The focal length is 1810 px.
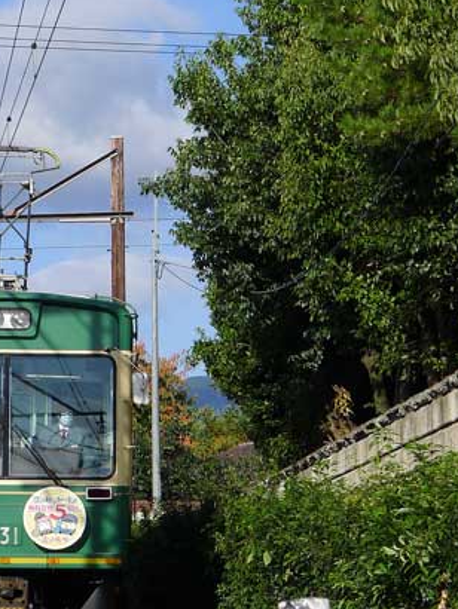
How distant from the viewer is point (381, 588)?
11.3 meters

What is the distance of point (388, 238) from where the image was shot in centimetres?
2971

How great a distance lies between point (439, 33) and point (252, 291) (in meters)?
18.5

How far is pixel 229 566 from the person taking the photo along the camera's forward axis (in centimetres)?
1560

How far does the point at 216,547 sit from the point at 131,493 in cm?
157

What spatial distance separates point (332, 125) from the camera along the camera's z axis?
30299mm

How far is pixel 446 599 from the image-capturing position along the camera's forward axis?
34.7ft

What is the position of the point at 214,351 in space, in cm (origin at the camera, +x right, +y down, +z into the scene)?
(-30, 100, 3857)

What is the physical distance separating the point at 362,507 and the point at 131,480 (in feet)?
18.3

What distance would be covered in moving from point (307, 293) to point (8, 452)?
50.0 feet

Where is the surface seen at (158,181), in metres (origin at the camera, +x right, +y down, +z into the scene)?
(-1.42, -2.47, 36.60)

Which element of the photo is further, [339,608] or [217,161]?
[217,161]

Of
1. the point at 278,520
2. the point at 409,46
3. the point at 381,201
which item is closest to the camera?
the point at 278,520

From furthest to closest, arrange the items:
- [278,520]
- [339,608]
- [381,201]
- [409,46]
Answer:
[381,201], [409,46], [278,520], [339,608]

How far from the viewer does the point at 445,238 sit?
29.1m

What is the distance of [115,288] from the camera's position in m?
30.2

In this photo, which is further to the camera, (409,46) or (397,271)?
(397,271)

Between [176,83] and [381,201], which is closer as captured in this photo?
[381,201]

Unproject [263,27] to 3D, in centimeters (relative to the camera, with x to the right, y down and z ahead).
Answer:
(66, -533, 3529)

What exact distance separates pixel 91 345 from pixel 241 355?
20.5 meters

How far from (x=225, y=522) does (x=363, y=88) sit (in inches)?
428

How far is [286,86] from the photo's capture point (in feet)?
105

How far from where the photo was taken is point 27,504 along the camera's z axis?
55.1 ft
